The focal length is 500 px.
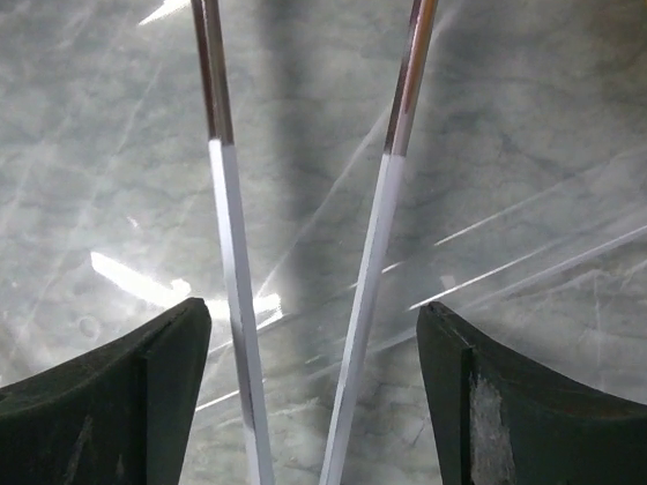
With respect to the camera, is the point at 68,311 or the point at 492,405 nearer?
the point at 492,405

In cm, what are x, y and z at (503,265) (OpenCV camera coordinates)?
(5.8, 0.7, 16.2)

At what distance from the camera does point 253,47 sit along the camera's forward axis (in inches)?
6.58

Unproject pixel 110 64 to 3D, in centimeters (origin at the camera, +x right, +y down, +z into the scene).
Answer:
(-7.6, -6.4, 18.0)

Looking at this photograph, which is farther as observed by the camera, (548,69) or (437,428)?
(548,69)

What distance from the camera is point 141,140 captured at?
0.599ft

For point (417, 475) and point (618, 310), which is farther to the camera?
point (417, 475)

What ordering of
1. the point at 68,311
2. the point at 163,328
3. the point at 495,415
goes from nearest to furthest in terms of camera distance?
the point at 495,415
the point at 163,328
the point at 68,311

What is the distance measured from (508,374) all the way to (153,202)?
5.63 inches

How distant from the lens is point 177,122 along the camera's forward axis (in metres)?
0.178

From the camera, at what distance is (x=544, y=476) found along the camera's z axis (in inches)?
2.42

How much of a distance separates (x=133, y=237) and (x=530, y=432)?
0.162 metres

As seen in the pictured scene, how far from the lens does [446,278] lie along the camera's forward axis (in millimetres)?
167

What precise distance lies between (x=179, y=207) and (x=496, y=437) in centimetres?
13.9

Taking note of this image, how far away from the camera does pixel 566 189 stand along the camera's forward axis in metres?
0.153

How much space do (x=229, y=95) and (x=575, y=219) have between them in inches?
4.73

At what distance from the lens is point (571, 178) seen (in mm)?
152

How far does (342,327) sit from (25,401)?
115 mm

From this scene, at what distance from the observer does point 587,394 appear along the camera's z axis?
77mm

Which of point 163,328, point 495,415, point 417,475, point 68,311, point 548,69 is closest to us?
point 495,415

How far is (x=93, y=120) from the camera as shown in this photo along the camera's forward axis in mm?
186

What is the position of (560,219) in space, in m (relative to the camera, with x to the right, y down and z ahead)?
(0.074, -0.007, 0.155)

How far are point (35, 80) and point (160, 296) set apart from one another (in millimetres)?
93
